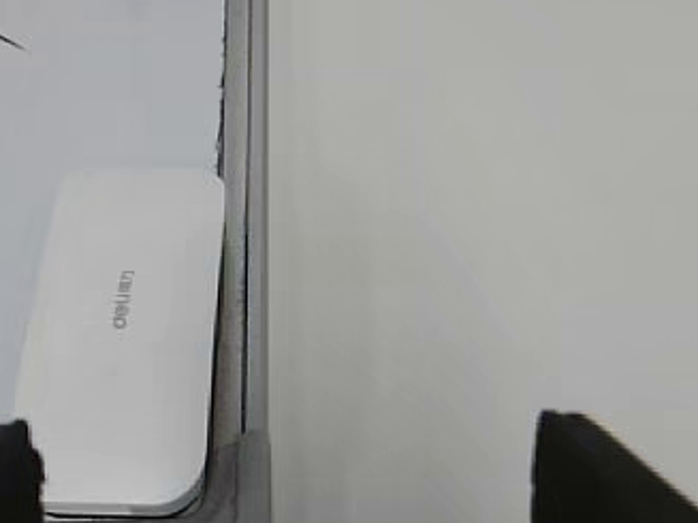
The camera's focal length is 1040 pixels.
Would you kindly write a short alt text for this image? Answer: A white, rounded rectangular object with a small grey logo rests beside a grey edge, next to a plain pale surface.
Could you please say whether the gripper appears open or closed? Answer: It appears open.
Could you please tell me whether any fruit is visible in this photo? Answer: No, there is no fruit visible in the photo.
Camera-to-eraser at (122, 340) range? Reply in plain English. Answer: Approximately 0.352m.
